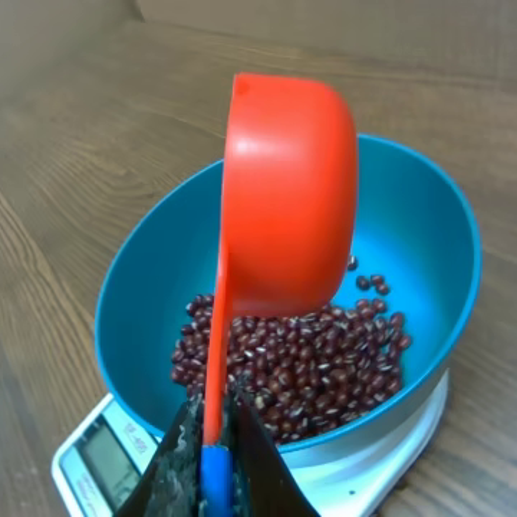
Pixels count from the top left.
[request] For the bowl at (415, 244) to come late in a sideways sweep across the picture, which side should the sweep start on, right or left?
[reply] left
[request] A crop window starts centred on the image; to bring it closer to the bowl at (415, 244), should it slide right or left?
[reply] right
